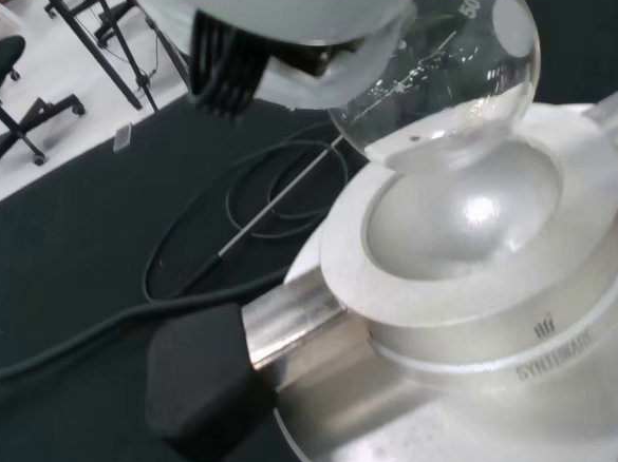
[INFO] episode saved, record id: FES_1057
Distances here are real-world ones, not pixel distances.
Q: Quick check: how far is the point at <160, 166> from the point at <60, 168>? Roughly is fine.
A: about 0.17 metres
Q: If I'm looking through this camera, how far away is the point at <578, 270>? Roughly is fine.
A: about 0.14 metres
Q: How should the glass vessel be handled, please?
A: Gently, since it could break
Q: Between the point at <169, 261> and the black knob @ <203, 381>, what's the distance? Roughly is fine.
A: about 0.31 metres
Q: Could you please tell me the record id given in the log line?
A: The record id is FES_1057.
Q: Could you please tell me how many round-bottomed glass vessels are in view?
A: There is one round-bottomed glass vessel.
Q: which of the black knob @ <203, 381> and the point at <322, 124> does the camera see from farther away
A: the point at <322, 124>
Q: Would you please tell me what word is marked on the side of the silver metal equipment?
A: SYNTHWARE
